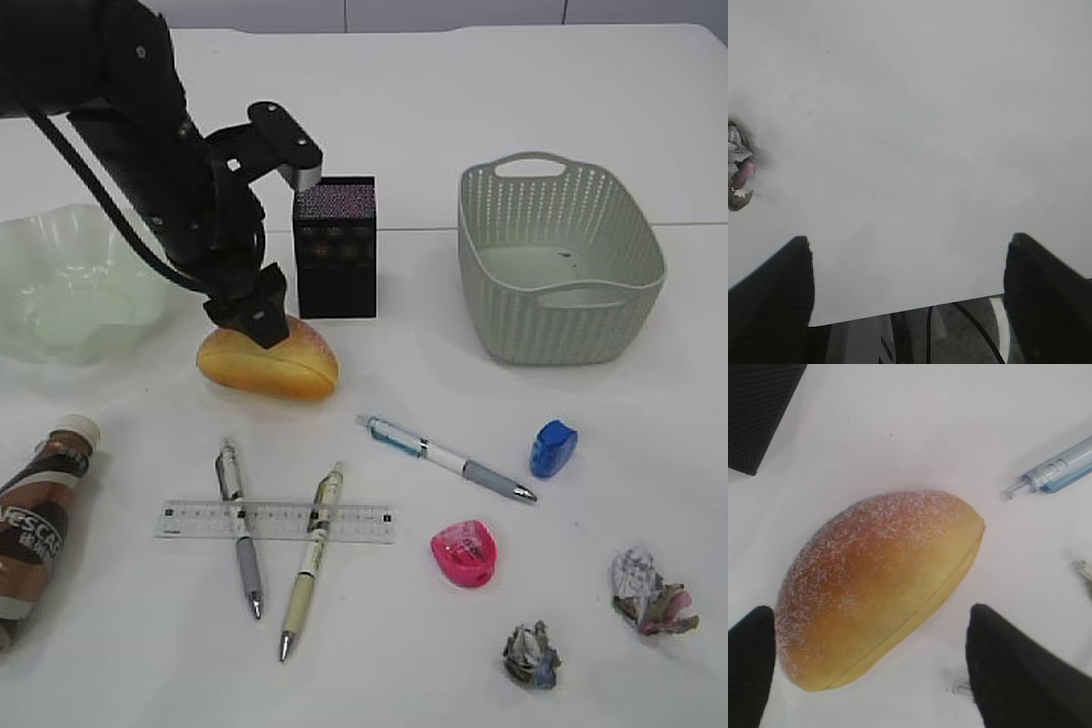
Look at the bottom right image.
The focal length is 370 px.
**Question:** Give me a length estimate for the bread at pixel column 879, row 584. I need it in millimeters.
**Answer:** 104

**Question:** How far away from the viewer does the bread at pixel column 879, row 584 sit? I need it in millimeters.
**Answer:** 143

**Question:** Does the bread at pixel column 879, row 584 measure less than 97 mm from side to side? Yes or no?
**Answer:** Yes

